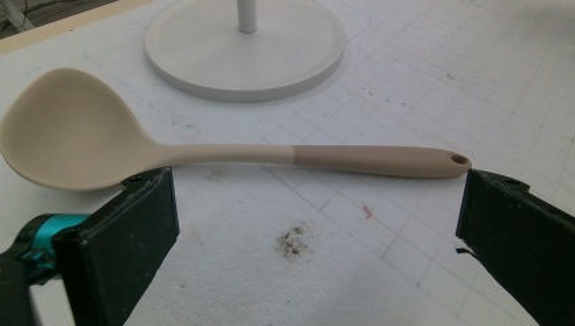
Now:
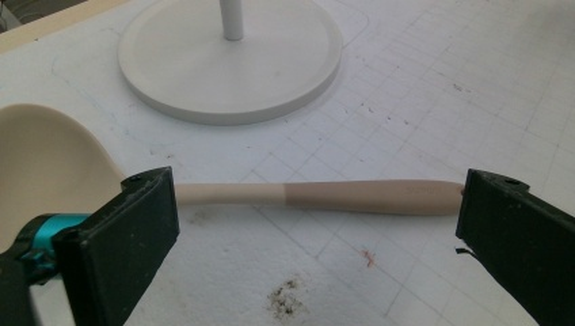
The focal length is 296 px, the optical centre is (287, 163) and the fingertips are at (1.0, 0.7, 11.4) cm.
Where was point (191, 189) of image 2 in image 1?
[208, 148]
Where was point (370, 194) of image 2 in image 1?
[370, 157]
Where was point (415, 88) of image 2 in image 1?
[412, 77]
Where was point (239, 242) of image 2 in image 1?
[251, 195]
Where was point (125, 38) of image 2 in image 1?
[150, 30]
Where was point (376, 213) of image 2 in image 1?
[375, 176]
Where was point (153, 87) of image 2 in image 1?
[176, 69]
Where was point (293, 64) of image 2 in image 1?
[301, 53]
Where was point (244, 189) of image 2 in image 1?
[257, 149]
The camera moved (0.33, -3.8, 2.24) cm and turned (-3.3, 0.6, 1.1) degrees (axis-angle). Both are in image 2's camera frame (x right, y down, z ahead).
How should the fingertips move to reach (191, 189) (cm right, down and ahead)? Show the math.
In image 1: (208, 148)
Lens distortion: small
Without the rotation = (208, 148) rotated by (3.3, -0.6, -1.1) degrees = (204, 132)
Parallax in y = 132 - 189 = -57 px
Pixels from centre = 132 - 163 = -31 px
Depth = (focal length · move down - pixels from centre · move ahead) / parallax = (296 · (-3.8) - (-31) · 2.24) / (-57) = (-1124.8 - (-69.44)) / (-57) = -1055.36 / (-57) = 18.5 cm
Right of the camera = (x - centre x) · depth / focal length = (191 - 287) · 18.5 / 296 = -6.0 cm
Down from the camera = (y - centre y) · depth / focal length = (189 - 163) · 18.5 / 296 = 1.6 cm
From the fingertips = (right, down, depth) - fingertips = (-6.0, 1.6, 18.5) - (1.0, 0.7, 11.4) = (-7.0, 0.9, 7.1) cm
Would closing now pinch that exact spot? no
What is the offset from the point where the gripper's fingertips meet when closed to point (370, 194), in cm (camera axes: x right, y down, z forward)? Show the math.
In image 1: (370, 157)
Lens distortion: small
Without the rotation = (370, 157) rotated by (3.3, -0.6, -1.1) degrees = (367, 138)
Parallax in y = 138 - 194 = -56 px
Pixels from centre = 138 - 163 = -25 px
Depth = (focal length · move down - pixels from centre · move ahead) / parallax = (296 · (-3.8) - (-25) · 2.24) / (-56) = (-1124.8 - (-56)) / (-56) = -1068.8 / (-56) = 19.1 cm
Right of the camera = (x - centre x) · depth / focal length = (370 - 287) · 19.1 / 296 = 5.4 cm
Down from the camera = (y - centre y) · depth / focal length = (194 - 163) · 19.1 / 296 = 2.0 cm
From the fingertips = (right, down, depth) - fingertips = (5.4, 2.0, 19.1) - (1.0, 0.7, 11.4) = (4.4, 1.3, 7.7) cm
Would closing now pinch that exact spot? no
